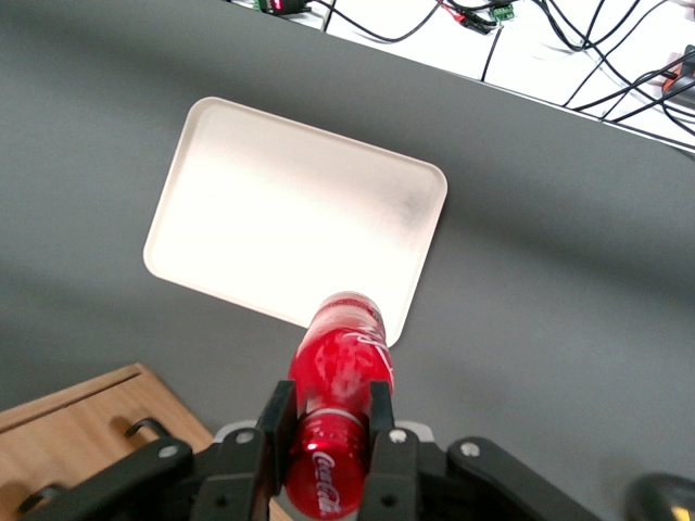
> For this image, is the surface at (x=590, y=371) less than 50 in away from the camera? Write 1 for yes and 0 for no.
1
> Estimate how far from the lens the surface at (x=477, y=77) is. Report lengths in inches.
23.0 in
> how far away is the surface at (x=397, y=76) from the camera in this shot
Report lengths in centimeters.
58.8 cm
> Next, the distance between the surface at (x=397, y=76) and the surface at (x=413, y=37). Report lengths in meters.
0.061 m
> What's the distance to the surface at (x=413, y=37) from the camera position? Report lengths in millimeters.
590 mm
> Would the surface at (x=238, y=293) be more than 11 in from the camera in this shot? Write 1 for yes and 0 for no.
1
